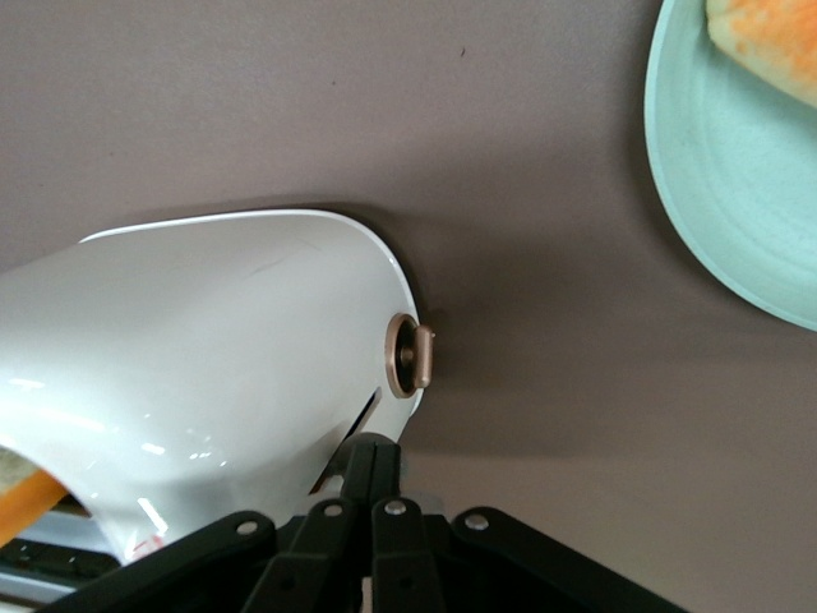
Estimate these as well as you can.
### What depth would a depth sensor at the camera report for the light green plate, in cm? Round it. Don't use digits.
nineteen centimetres

